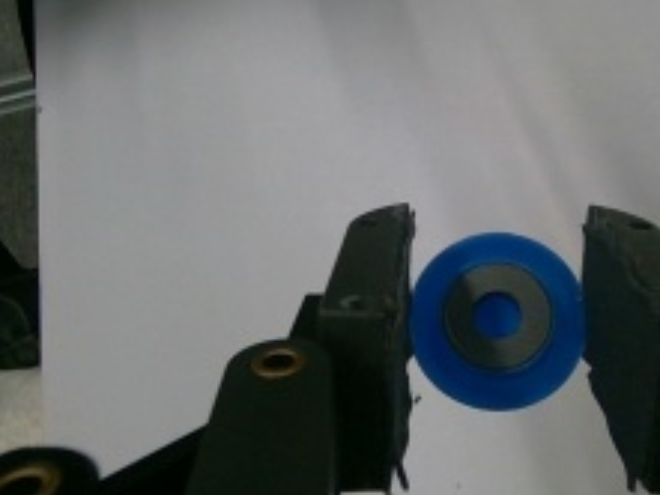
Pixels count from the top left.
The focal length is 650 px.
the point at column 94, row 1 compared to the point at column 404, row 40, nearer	the point at column 404, row 40
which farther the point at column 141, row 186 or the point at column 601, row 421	the point at column 141, row 186
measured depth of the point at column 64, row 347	25.9 centimetres
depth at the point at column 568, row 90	26.7 centimetres
